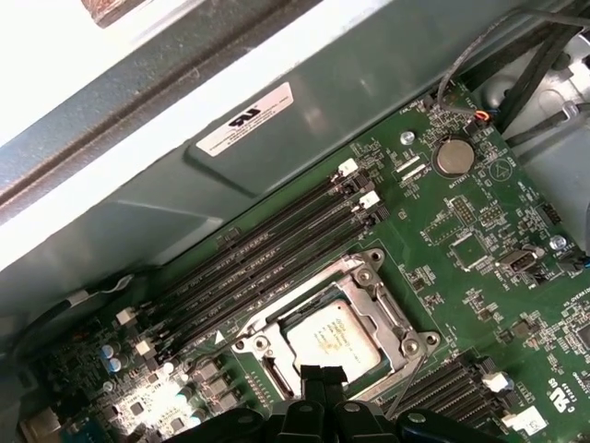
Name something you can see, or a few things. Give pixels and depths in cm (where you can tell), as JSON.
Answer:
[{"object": "thin wire locking lever", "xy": [403, 391]}, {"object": "cpu cover", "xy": [388, 313], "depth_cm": 19.9}]

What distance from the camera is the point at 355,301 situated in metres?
0.201

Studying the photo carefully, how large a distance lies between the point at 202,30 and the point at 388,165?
0.529 feet

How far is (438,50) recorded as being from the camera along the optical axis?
0.155 meters

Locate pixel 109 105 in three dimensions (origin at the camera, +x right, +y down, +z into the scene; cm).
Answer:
(-3.3, -2.1, 6.4)

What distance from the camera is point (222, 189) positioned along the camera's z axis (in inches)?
5.94

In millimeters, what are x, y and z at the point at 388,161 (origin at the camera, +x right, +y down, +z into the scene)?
(53, -37, 208)

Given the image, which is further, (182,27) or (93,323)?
(93,323)

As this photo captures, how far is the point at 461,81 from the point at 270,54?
0.180 metres

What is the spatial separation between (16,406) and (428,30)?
0.239 meters

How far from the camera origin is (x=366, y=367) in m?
0.199

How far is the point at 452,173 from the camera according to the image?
200mm

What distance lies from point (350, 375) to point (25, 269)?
16.0 centimetres

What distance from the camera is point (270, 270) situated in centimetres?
21.0

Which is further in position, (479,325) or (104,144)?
(479,325)

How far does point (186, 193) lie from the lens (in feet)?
0.420

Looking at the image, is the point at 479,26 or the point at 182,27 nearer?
the point at 182,27

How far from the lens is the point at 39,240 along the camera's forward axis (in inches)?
2.63
